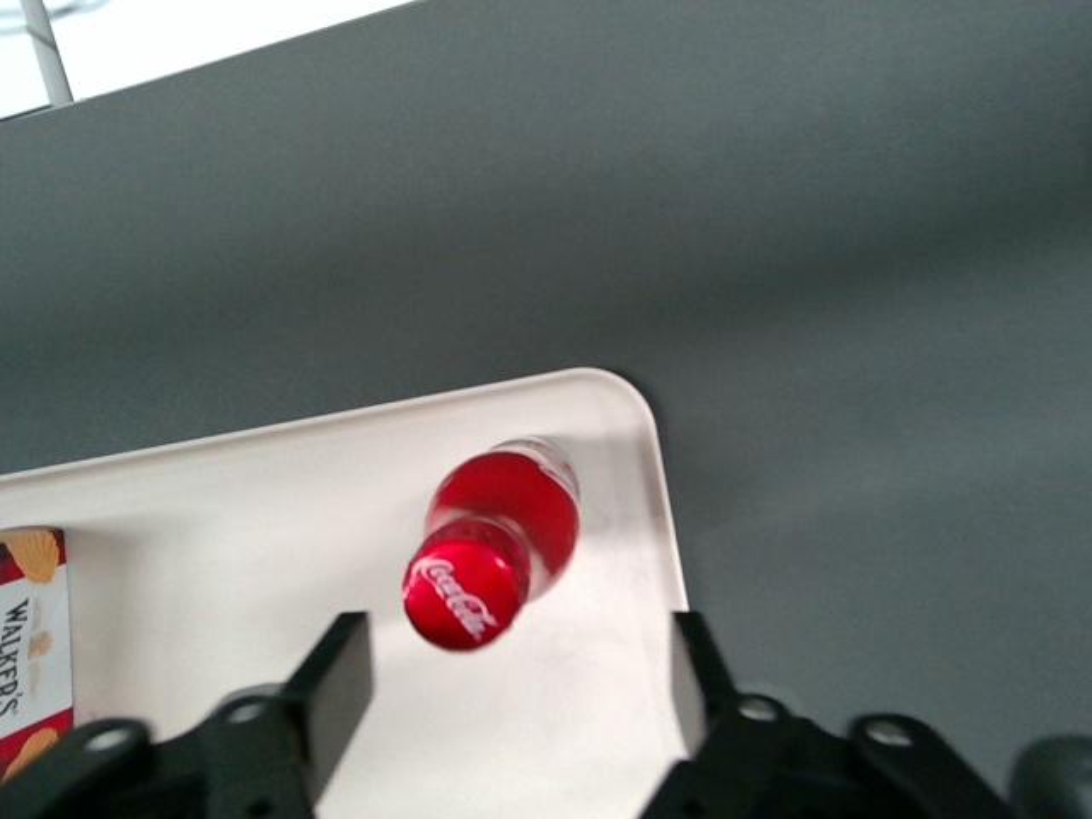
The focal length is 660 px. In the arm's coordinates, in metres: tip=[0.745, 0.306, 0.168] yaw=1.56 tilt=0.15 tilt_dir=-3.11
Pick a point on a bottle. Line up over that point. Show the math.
Bottle: pixel (487, 550)
Spot straight below the gripper: (513, 631)
Error right in the picture: about -0.005 m
Error up in the picture: about 0.020 m
Picture right, in the arm's axes = (cos(yaw), sin(yaw)) = (cos(1.56), sin(1.56)) = (0.011, 1.000)
Picture up, in the arm's axes = (-sin(yaw), cos(yaw)) = (-1.000, 0.011)
Move = error right * picture right + error up * picture up = -0.005 * (0.011, 1.000) + 0.020 * (-1.000, 0.011) = (-0.020, -0.005) m
Goal = tip + move = (0.745, 0.306) + (-0.020, -0.005) = (0.725, 0.301) m
Distance to move = sqrt((-0.020)^2 + (-0.005)^2) = 0.021 m
Lined up already (within 0.02 m)? 0.021 >= 0.02, so no
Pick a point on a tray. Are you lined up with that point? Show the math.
Tray: pixel (258, 514)
Spot straight below the gripper: (513, 631)
Error right in the picture: about -0.142 m
Error up in the picture: about 0.006 m
Picture right, in the arm's axes = (cos(yaw), sin(yaw)) = (cos(1.56), sin(1.56)) = (0.011, 1.000)
Picture up, in the arm's axes = (-sin(yaw), cos(yaw)) = (-1.000, 0.011)
Move = error right * picture right + error up * picture up = -0.142 * (0.011, 1.000) + 0.006 * (-1.000, 0.011) = (-0.008, -0.142) m
Goal = tip + move = (0.745, 0.306) + (-0.008, -0.142) = (0.737, 0.164) m
Distance to move = sqrt((-0.008)^2 + (-0.142)^2) = 0.142 m
Lined up (within 0.02 m)? 0.142 >= 0.02, so no
